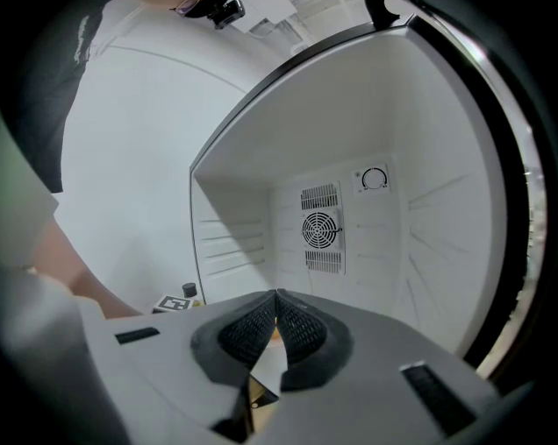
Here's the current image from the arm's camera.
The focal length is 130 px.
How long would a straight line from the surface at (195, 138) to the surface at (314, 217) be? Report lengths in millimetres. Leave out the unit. 657
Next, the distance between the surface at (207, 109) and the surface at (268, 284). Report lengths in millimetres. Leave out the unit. 893
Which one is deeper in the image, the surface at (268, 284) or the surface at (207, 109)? surface at (207, 109)
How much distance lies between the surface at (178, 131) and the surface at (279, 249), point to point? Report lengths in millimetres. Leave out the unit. 673
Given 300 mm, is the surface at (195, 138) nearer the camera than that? no
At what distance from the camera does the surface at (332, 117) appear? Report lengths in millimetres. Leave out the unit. 115
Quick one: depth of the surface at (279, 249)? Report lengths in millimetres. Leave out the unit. 356
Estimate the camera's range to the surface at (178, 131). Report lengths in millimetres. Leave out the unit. 444
